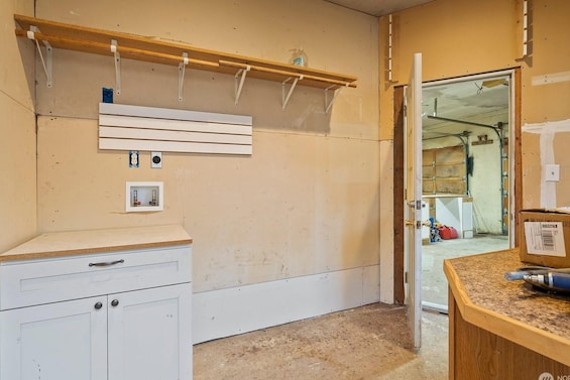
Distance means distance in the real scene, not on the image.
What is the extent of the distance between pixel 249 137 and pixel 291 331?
1.53 meters

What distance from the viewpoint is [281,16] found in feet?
8.20

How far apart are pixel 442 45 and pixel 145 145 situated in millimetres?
2508

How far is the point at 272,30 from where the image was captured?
8.11ft

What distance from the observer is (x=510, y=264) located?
1.06 meters

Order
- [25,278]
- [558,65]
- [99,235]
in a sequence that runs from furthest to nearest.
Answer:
[558,65] → [99,235] → [25,278]

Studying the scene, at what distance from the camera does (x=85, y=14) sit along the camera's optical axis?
192 cm

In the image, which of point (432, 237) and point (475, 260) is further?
point (432, 237)

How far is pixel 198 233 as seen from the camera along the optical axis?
7.36 ft

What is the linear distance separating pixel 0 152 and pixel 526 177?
3.21 metres

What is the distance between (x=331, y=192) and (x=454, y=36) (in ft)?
5.44

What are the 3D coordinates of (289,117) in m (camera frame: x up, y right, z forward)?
(0.61, 0.04, 2.55)

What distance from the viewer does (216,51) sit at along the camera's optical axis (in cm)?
201

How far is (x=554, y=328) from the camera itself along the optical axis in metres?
0.60

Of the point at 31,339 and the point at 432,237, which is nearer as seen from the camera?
the point at 31,339

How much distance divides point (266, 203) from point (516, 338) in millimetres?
1963

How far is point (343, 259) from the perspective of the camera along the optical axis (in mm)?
2789

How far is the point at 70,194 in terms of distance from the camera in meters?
1.91

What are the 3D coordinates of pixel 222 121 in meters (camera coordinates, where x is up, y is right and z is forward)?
(0.51, -0.46, 2.28)

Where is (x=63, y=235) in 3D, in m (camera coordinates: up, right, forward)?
(-0.26, -1.26, 1.78)

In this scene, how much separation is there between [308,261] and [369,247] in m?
0.66

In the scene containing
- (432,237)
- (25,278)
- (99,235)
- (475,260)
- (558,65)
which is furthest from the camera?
(432,237)

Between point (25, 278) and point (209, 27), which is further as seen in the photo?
point (209, 27)
